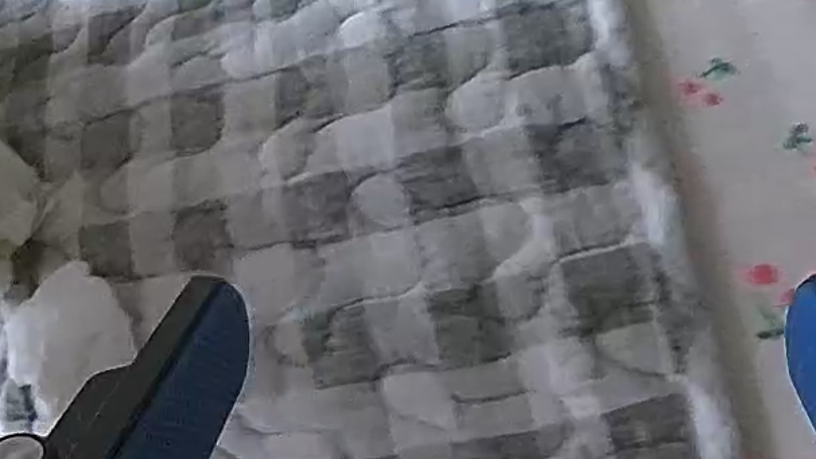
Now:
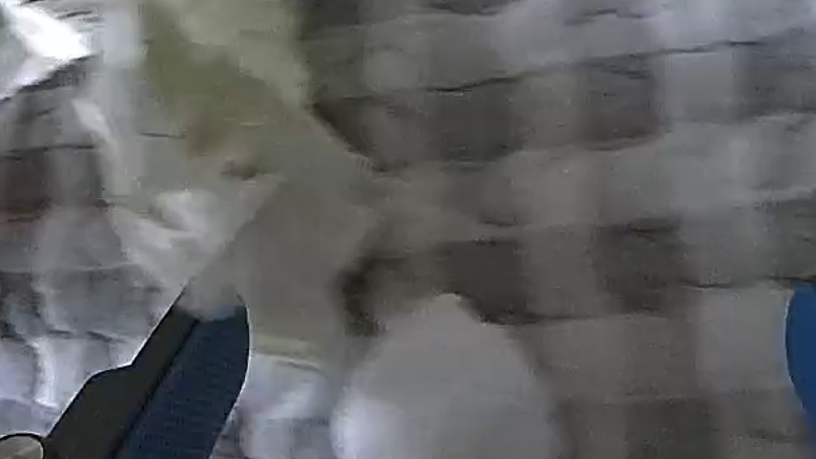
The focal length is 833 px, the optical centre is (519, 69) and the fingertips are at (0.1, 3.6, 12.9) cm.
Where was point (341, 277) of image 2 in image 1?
[10, 250]
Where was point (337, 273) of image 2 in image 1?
[7, 247]
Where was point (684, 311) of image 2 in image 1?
[227, 267]
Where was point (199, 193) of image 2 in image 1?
out of view
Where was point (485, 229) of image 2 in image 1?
[107, 216]
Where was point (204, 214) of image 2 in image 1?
out of view
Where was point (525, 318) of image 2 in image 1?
[130, 277]
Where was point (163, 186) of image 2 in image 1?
out of view
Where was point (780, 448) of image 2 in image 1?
[295, 371]
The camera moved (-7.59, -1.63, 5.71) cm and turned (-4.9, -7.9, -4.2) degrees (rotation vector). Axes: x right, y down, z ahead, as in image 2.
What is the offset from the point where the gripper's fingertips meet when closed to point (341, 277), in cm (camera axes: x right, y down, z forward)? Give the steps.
Same point in image 1: (10, 250)
Lens distortion: too large to triangulate
Depth by eye ≈ 14.4 cm
Right of the camera ≈ -3.2 cm
Down from the camera ≈ 3.8 cm
From the fingertips = (right, down, depth) - fingertips = (-3.2, 3.8, 14.4) - (0.1, 3.6, 12.9) = (-3.3, 0.2, 1.5) cm
Between the fingers? maybe
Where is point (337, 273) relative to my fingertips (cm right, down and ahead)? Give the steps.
Same point in image 1: (7, 247)
Lens distortion: too large to triangulate
Depth by eye ≈ 14.3 cm
Right of the camera ≈ -3.2 cm
Down from the camera ≈ 3.7 cm
From the fingertips = (right, down, depth) - fingertips = (-3.2, 3.7, 14.3) - (0.1, 3.6, 12.9) = (-3.3, 0.1, 1.4) cm
Between the fingers? maybe
